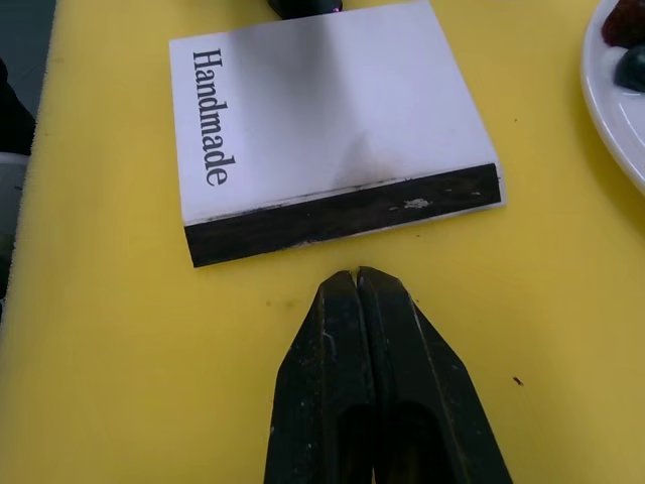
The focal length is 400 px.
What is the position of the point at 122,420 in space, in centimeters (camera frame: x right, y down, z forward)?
(-4.7, 4.3, 9.1)

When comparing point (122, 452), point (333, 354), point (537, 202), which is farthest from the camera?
point (537, 202)

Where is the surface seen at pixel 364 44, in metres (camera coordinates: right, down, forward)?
(0.014, -0.063, 0.127)

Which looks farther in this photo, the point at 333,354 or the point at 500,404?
the point at 500,404

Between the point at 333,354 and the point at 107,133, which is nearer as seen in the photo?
the point at 333,354

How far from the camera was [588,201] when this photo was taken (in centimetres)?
11.0

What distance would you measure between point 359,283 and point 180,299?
46mm

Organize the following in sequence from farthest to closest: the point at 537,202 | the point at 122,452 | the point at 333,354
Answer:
1. the point at 537,202
2. the point at 122,452
3. the point at 333,354

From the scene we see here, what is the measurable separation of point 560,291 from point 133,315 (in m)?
0.110

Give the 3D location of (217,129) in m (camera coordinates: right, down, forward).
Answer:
(-0.031, -0.032, 0.115)

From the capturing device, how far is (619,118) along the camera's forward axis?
105 mm

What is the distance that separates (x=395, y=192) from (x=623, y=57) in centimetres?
7.4

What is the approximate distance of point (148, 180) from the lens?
0.375 ft

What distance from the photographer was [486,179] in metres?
0.109

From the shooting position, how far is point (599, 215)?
0.108 meters

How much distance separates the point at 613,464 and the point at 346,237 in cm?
8.0

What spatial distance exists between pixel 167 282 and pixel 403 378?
6.9cm

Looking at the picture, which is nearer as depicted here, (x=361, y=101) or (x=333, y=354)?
(x=333, y=354)

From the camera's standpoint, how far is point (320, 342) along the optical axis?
6.9 centimetres

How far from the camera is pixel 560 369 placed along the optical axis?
94mm

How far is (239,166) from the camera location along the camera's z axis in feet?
0.363

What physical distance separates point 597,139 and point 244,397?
0.124 meters

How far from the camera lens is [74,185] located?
0.115m
